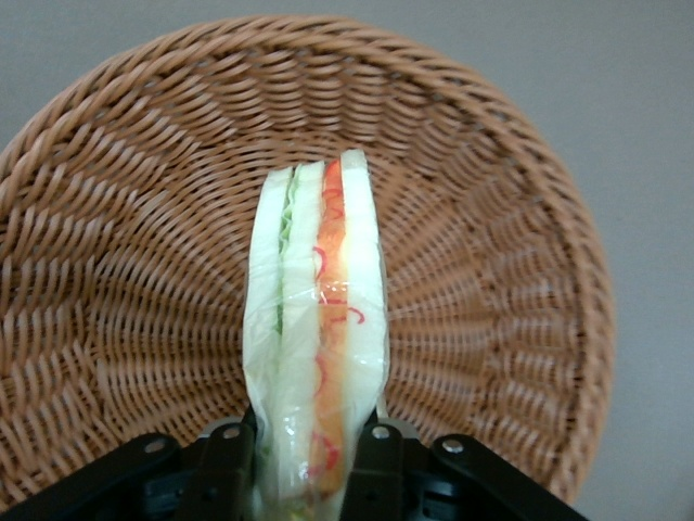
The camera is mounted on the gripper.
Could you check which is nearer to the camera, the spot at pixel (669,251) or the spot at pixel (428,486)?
the spot at pixel (428,486)
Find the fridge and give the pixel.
This image doesn't seem to have a fridge in it.
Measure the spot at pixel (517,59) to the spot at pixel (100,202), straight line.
24.1 cm
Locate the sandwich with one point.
(317,346)
